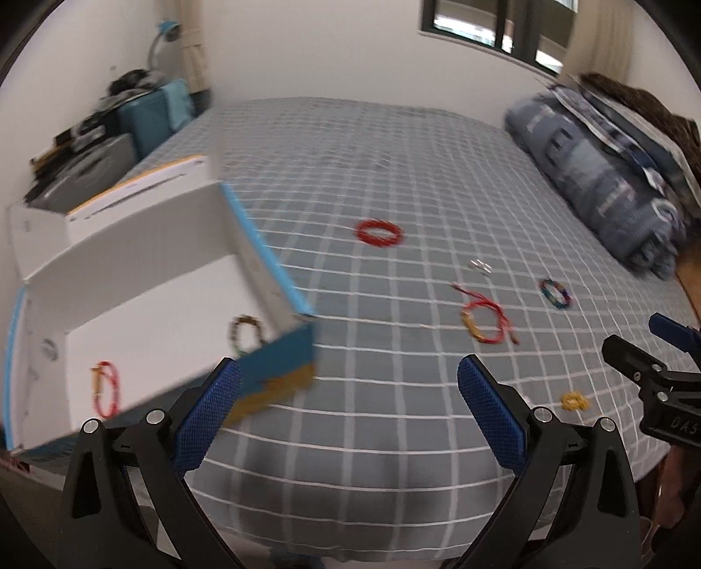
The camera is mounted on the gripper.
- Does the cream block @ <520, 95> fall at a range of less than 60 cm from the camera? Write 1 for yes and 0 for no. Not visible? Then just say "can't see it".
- can't see it
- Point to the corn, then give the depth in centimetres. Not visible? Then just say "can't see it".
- can't see it
